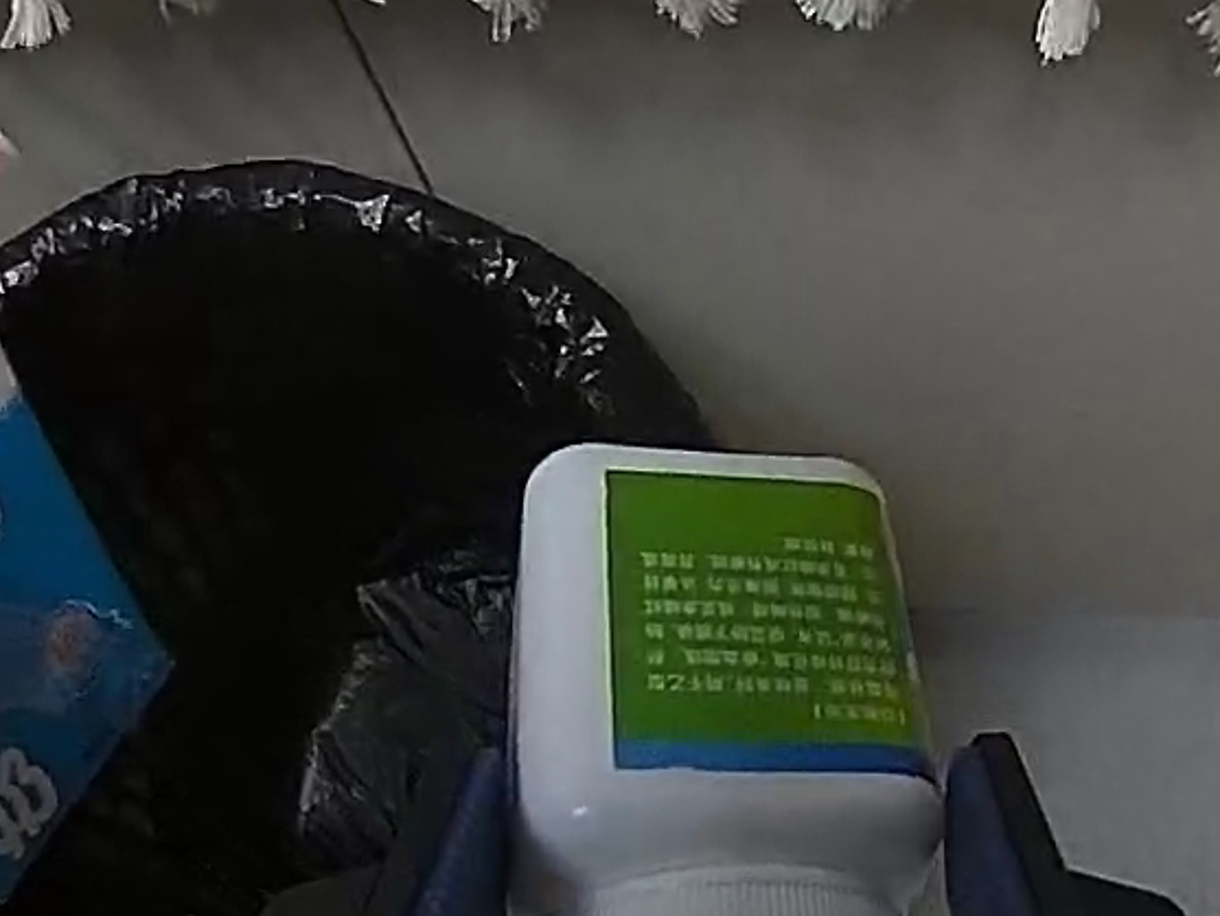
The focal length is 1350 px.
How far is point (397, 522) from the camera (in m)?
0.502
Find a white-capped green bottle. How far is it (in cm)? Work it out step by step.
Pixel: (723, 781)
Opposite edges: (515, 798), (938, 798)
Apparent size = 938 − 515 = 423 px
Real size ≈ 3.6 cm
Depth = focal length × real size / apparent size = 1350 × 3.6 / 423 = 11.5 cm
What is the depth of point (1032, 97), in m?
0.276
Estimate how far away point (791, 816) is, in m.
0.110
